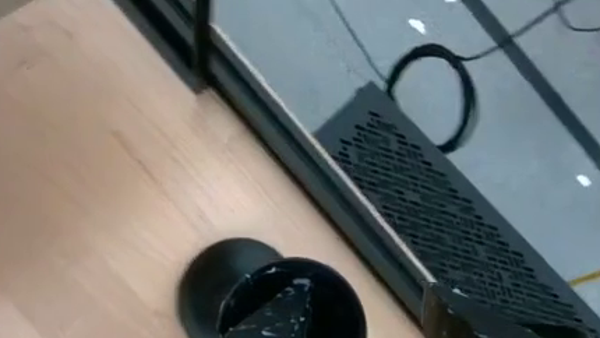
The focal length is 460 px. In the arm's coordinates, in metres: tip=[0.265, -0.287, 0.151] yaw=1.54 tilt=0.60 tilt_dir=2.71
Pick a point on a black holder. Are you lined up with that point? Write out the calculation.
Black holder: at (336, 330)
Spot straight below the gripper: (363, 301)
Error right in the picture ≈ -0.007 m
Error up in the picture ≈ -0.007 m
Picture right, in the arm's axes = (cos(yaw), sin(yaw)) = (cos(1.54), sin(1.54)) = (0.031, 1.000)
Picture up, in the arm's axes = (-sin(yaw), cos(yaw)) = (-1.000, 0.031)
Move = error right · picture right + error up · picture up = -0.007 · (0.031, 1.000) + (-0.007) · (-1.000, 0.031) = (0.007, -0.007) m
Target = tip + move = (0.265, -0.287) + (0.007, -0.007) = (0.272, -0.294) m
Length of the move = √(0.007² + (-0.007)²) = 0.010 m
Lined up (within 0.02 m)? 0.010 < 0.02, so yes
